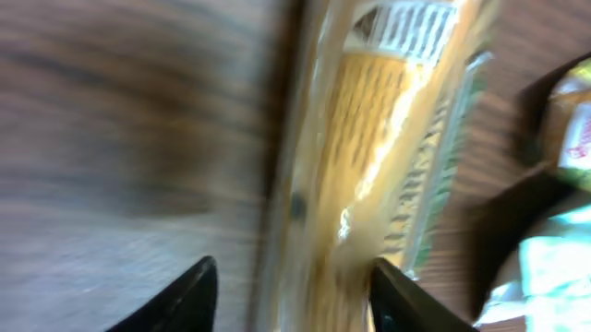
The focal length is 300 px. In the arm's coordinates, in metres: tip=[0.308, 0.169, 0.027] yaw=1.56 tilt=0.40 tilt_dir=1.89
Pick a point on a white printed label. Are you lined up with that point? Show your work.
White printed label: pixel (575, 155)
Going straight down, the gripper lands at: (291, 273)
Offset right in the image ≈ 0.140 m
Offset up in the image ≈ 0.026 m
Image right, in the arm's axes = (cos(yaw), sin(yaw)) = (cos(1.56), sin(1.56)) = (0.011, 1.000)
Image up, in the arm's axes = (-sin(yaw), cos(yaw)) = (-1.000, 0.011)
Move = offset right * image right + offset up * image up = 0.140 * (0.011, 1.000) + 0.026 * (-1.000, 0.011) = (-0.024, 0.140) m
Goal = tip + move = (0.308, 0.169) + (-0.024, 0.140) = (0.284, 0.309) m
Length of the move = sqrt((-0.024)^2 + 0.140^2) = 0.142 m
Lined up (within 0.02 m)? 0.142 >= 0.02, so no
